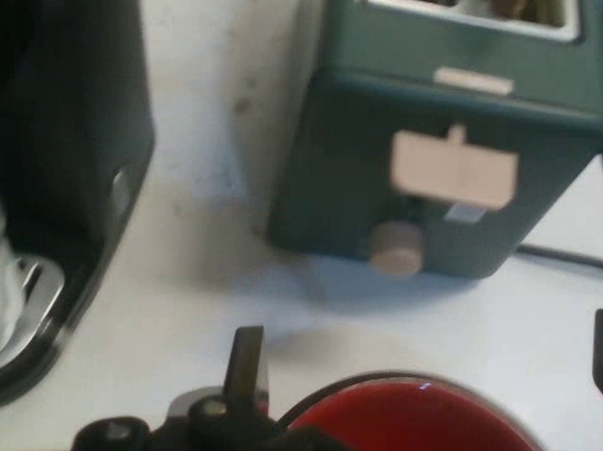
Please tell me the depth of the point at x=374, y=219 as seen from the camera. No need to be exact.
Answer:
38 centimetres
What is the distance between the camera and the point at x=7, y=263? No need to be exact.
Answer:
35 centimetres
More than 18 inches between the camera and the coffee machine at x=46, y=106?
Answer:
no
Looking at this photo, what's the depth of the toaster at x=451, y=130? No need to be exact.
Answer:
31 centimetres
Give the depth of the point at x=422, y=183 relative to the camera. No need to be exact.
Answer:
29 centimetres
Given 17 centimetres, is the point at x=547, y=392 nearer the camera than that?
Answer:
no
